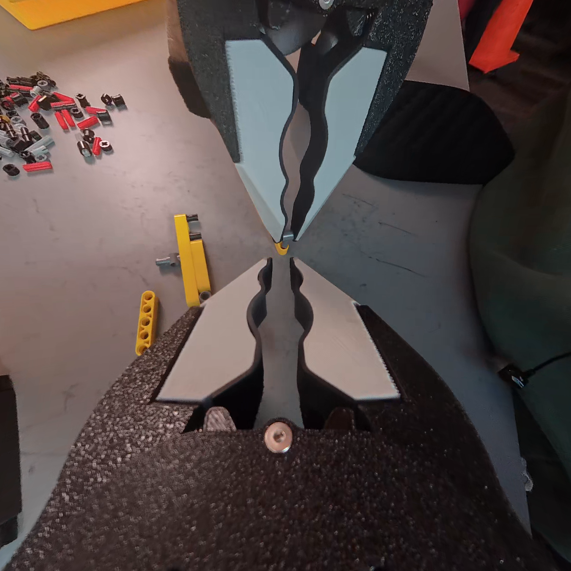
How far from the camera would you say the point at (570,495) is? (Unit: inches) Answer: About 5.4 inches.
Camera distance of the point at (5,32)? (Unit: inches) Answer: About 8.8 inches.
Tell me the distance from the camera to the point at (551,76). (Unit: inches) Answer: About 72.8 inches.
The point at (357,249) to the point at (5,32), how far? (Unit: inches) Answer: About 15.0 inches.
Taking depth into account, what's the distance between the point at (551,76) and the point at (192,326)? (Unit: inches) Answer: About 125.2 inches.
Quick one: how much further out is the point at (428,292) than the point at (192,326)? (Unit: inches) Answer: About 4.1 inches.
